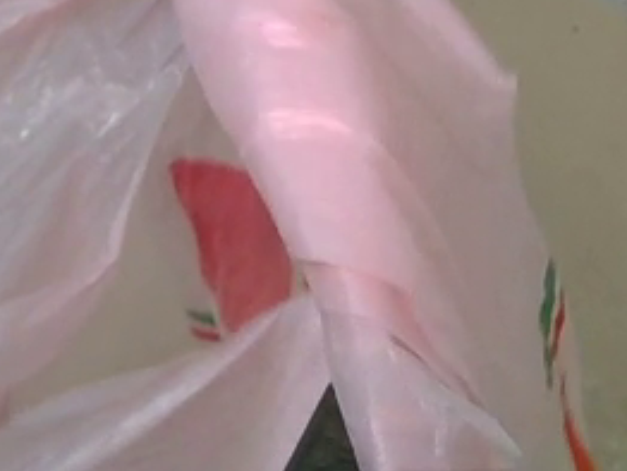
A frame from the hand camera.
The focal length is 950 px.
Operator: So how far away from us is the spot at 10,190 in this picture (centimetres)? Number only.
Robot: 15.1
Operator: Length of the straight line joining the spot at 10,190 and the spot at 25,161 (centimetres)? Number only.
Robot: 0.5
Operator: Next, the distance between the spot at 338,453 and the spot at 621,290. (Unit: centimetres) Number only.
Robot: 43.3
